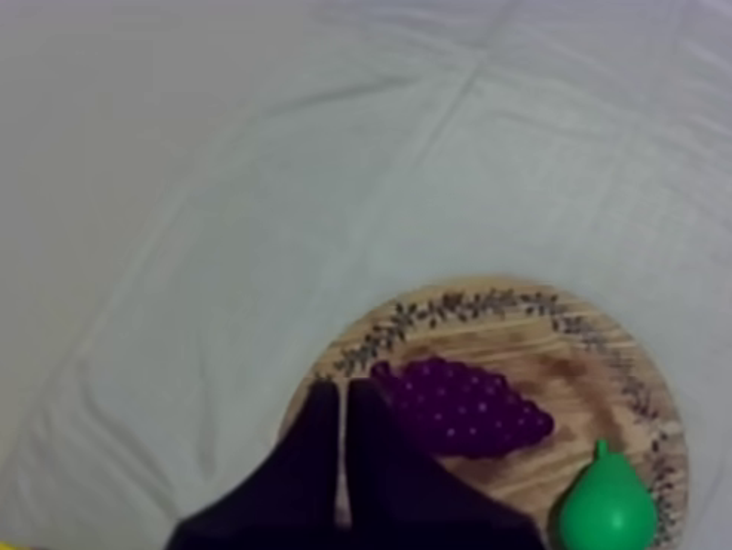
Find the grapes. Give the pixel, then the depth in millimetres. [466, 409], 386 mm
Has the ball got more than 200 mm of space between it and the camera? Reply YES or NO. I'd need a view that shows the ball, and this one doesn't.
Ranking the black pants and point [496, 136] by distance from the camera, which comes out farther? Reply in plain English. I don't see any black pants in this image.
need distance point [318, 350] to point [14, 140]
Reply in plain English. It comes to 312 mm.
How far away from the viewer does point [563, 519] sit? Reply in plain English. Roughly 353 mm from the viewpoint.
